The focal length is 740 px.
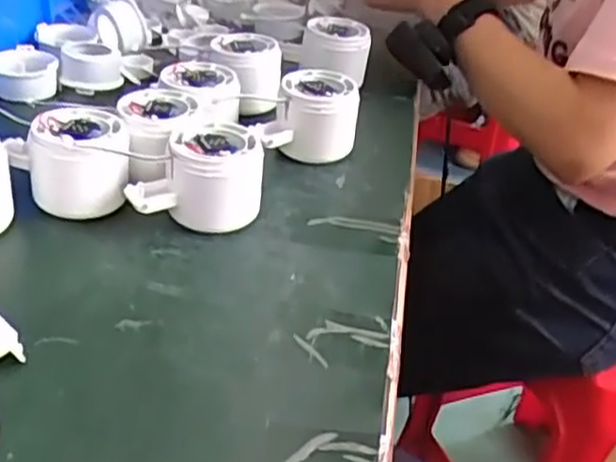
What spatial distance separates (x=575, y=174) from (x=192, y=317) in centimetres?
38.9

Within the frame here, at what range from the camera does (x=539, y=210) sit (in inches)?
32.35

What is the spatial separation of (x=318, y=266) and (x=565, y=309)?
45.6 centimetres

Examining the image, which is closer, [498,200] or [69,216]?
[69,216]

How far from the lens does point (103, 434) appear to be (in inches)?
12.28

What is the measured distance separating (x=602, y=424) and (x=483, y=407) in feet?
1.836

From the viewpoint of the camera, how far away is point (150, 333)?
0.368 meters

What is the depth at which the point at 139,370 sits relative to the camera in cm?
34.7

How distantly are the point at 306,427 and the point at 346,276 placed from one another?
0.113 meters

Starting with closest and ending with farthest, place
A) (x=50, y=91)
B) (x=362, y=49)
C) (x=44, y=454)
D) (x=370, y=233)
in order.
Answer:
(x=44, y=454) < (x=370, y=233) < (x=50, y=91) < (x=362, y=49)

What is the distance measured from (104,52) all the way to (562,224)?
1.668 ft

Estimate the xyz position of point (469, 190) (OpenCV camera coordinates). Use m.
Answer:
(0.204, -0.051, 0.940)

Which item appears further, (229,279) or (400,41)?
(400,41)

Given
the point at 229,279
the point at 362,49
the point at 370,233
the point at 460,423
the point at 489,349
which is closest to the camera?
the point at 229,279

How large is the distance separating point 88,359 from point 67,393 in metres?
0.022

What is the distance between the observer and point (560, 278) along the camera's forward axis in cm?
78.6

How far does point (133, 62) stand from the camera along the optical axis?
0.628 meters

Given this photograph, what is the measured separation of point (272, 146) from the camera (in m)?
0.517

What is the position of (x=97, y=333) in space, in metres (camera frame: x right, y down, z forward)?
(-0.105, 0.051, 0.364)

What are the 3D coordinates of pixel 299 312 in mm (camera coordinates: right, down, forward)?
(-5, 43, 390)

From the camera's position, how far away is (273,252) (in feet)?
1.418

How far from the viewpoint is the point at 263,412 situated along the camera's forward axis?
33.1cm
